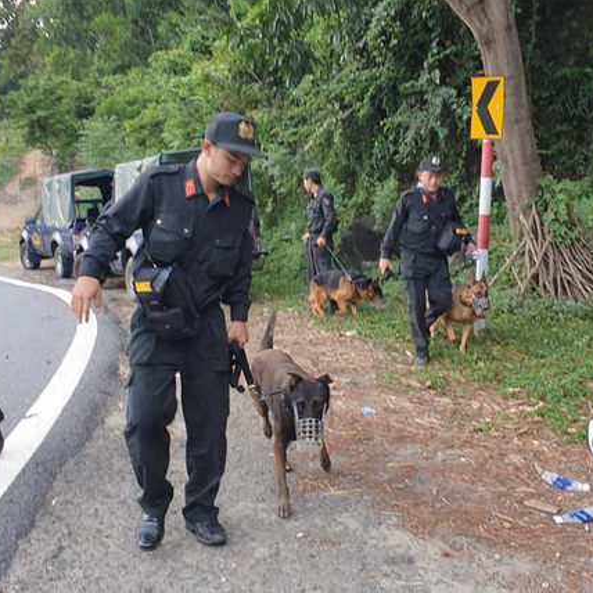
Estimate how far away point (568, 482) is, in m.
3.79
